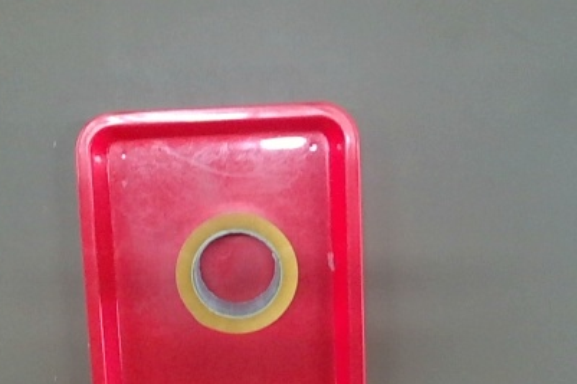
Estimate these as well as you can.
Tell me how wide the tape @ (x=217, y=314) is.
11.0 centimeters.
